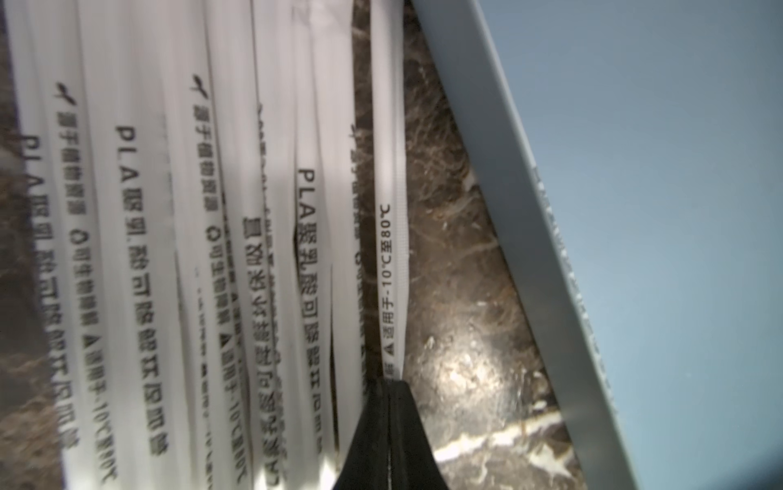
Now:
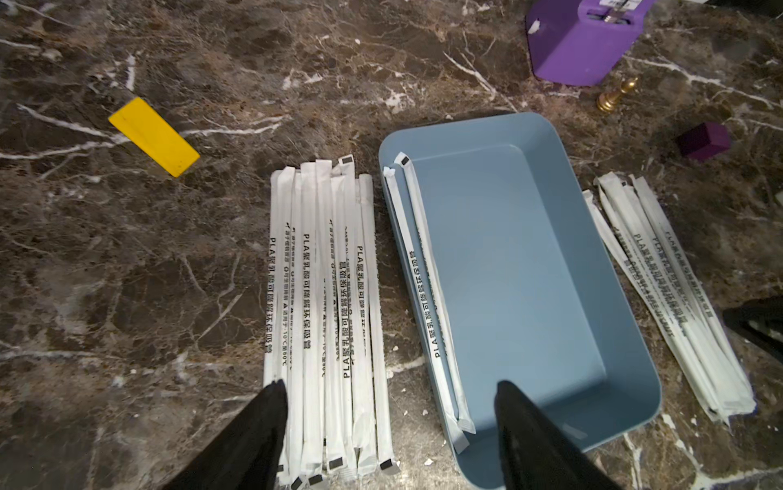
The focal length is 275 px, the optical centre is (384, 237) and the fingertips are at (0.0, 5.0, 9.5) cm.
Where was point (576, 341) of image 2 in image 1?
out of view
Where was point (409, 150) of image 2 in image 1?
out of view
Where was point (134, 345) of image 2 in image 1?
out of view
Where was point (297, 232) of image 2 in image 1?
[96, 121]
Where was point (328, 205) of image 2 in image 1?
[187, 22]
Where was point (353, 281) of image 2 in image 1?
[285, 275]
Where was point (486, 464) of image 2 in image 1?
out of view
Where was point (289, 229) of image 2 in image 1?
[70, 107]
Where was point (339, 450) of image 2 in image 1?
out of view
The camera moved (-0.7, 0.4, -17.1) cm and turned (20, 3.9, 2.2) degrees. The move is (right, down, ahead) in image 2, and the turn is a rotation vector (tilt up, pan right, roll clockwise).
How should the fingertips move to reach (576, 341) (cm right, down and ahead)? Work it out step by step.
In image 1: out of view, so can't triangulate
Depth by eye ≈ 26.4 cm
Right of the camera ≈ 18.5 cm
Down from the camera ≈ 9.3 cm
Offset = (right, down, depth) − fingertips = (18.5, 9.3, 26.4) − (0.0, 5.0, 9.5) = (18.5, 4.3, 16.9) cm
Between the fingers? no
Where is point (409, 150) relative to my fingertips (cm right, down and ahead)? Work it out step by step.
In image 1: out of view, so can't triangulate
Depth by eye ≈ 27.2 cm
Right of the camera ≈ 2.5 cm
Down from the camera ≈ -8.1 cm
Offset = (right, down, depth) − fingertips = (2.5, -8.1, 27.2) − (0.0, 5.0, 9.5) = (2.5, -13.1, 17.7) cm
Between the fingers? no
